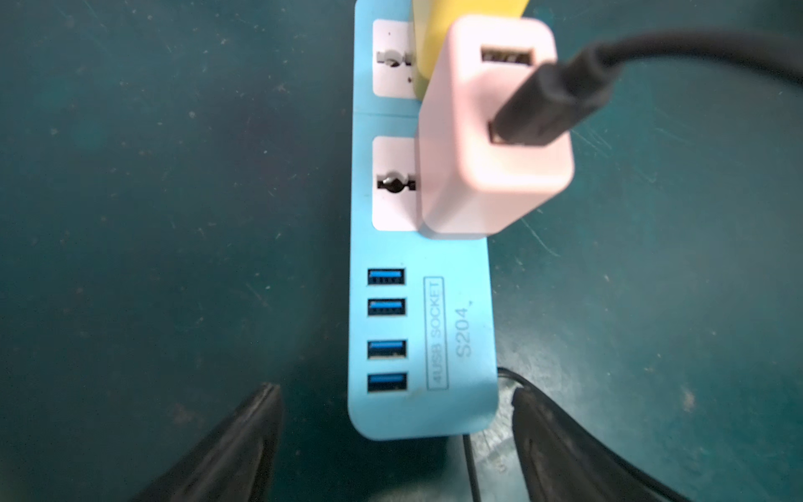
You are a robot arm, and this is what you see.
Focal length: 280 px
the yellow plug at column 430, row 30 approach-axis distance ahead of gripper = 41 mm.
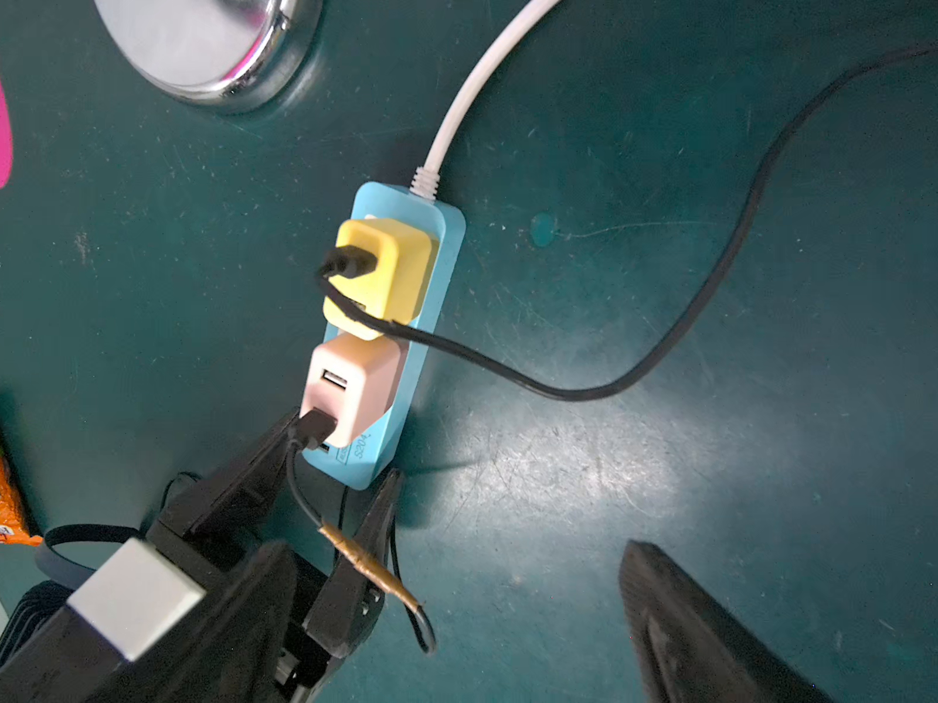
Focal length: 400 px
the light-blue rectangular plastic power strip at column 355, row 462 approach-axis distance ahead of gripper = 118 mm.
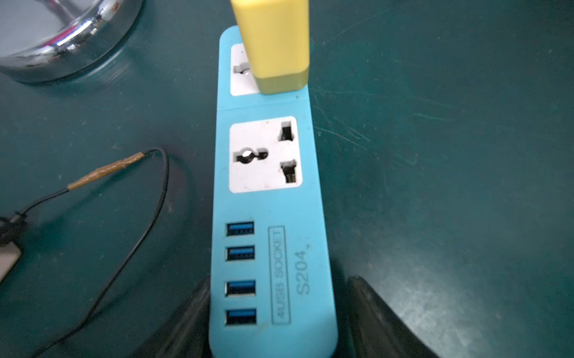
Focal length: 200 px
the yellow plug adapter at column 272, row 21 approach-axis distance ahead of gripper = 22 mm.
